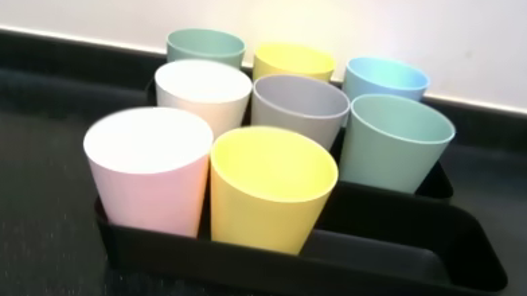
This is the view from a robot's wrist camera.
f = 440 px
the pink cup at (147, 144) breadth - 7 centimetres
the teal cup at (393, 156) breadth - 7 centimetres
the yellow cup at (273, 167) breadth - 6 centimetres
